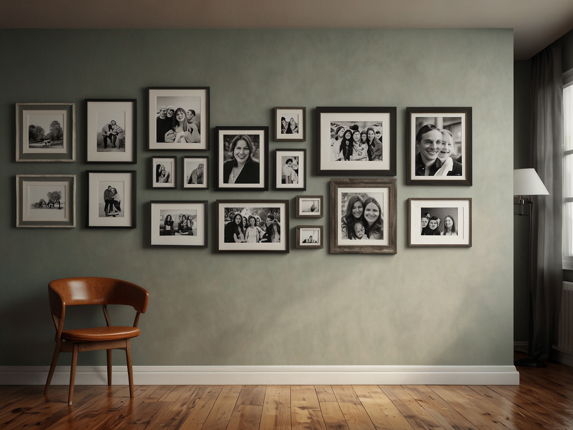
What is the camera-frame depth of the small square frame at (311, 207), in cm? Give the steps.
Edges: (295, 206), (323, 206)
Physical span parallel to the image plane ≈ 22.6 cm
Apparent span = 323 - 295 = 28 px
Focal length ≈ 420 px
Distance from the camera = focal length · physical span / apparent span = 420 · 22.6 / 28 = 339.0 cm
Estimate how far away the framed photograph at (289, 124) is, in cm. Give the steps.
Edges: (289, 106), (289, 141)
Physical span parallel to the image plane ≈ 28.4 cm
Apparent span = 141 - 106 = 35 px
Distance from the camera = focal length · physical span / apparent span = 420 · 28.4 / 35 = 340.8 cm
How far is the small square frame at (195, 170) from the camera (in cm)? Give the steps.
Edges: (195, 156), (195, 188)
Physical span parallel to the image plane ≈ 25.7 cm
Apparent span = 188 - 156 = 32 px
Distance from the camera = focal length · physical span / apparent span = 420 · 25.7 / 32 = 337.3 cm
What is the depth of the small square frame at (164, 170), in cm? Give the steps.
Edges: (164, 156), (164, 188)
Physical span parallel to the image plane ≈ 25.5 cm
Apparent span = 188 - 156 = 32 px
Distance from the camera = focal length · physical span / apparent span = 420 · 25.5 / 32 = 334.7 cm
